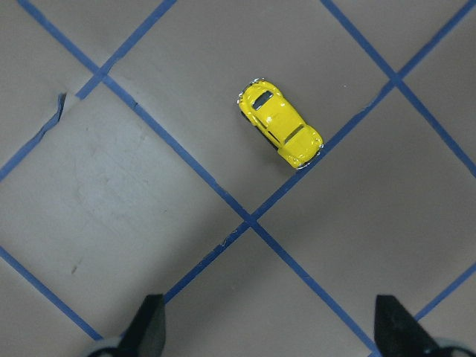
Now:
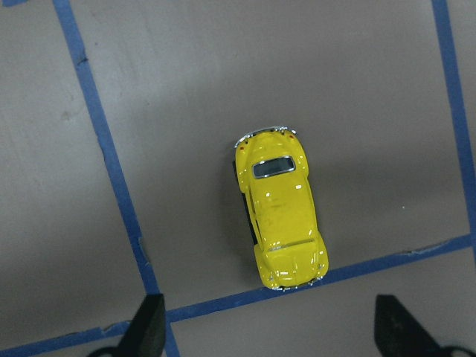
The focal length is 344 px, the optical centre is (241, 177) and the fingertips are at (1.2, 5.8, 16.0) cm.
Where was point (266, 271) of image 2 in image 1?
[290, 157]
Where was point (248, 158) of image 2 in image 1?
[247, 103]
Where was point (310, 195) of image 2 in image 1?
[289, 105]
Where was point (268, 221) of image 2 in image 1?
[274, 126]
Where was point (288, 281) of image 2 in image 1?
[305, 158]
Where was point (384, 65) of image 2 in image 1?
[292, 18]
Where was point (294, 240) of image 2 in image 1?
[293, 130]
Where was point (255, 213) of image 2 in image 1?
[266, 128]
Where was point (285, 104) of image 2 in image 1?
[250, 67]
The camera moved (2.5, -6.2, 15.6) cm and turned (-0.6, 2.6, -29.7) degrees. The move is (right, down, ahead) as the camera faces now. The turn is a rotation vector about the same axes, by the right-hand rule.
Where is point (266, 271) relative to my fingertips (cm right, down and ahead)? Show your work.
Same point in image 1: (290, 157)
Lens distortion: small
Without the rotation = (290, 157) rotated by (0.6, -2.6, 29.7) degrees = (279, 176)
Disparity in y = 176 − 271 = -95 px
Pixels from centre = 176 − 177 = -1 px
Depth = (focal length × move down − pixels from centre × move ahead) ÷ disparity = (344 × (-6.2) − (-1) × 15.6) ÷ (-95) = (-2132.8 − (-15.6)) ÷ (-95) = -2117.2 ÷ (-95) = 22.3 cm
Right of the camera = (x − centre x) × depth ÷ focal length = (266 − 241) × 22.3 ÷ 344 = 1.6 cm
Down from the camera = (y − centre y) × depth ÷ focal length = (271 − 177) × 22.3 ÷ 344 = 6.1 cm
From the fingertips = (right, down, depth) − fingertips = (1.6, 6.1, 22.3) − (1.2, 5.8, 16.0) = (0.4, 0.3, 6.3) cm
Between the fingers? no
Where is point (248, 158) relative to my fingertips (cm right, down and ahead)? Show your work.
Same point in image 1: (247, 103)
Lens distortion: small
Without the rotation = (247, 103) rotated by (0.6, -2.6, 29.7) degrees = (269, 108)
Disparity in y = 108 − 158 = -50 px
Pixels from centre = 108 − 177 = -69 px
Depth = (focal length × move down − pixels from centre × move ahead) ÷ disparity = (344 × (-6.2) − (-69) × 15.6) ÷ (-50) = (-2132.8 − (-1076.4)) ÷ (-50) = -1056.4 ÷ (-50) = 21.1 cm
Right of the camera = (x − centre x) × depth ÷ focal length = (248 − 241) × 21.1 ÷ 344 = 0.4 cm
Down from the camera = (y − centre y) × depth ÷ focal length = (158 − 177) × 21.1 ÷ 344 = -1.2 cm
From the fingertips = (right, down, depth) − fingertips = (0.4, -1.2, 21.1) − (1.2, 5.8, 16.0) = (-0.8, -7.0, 5.1) cm
Between the fingers? no
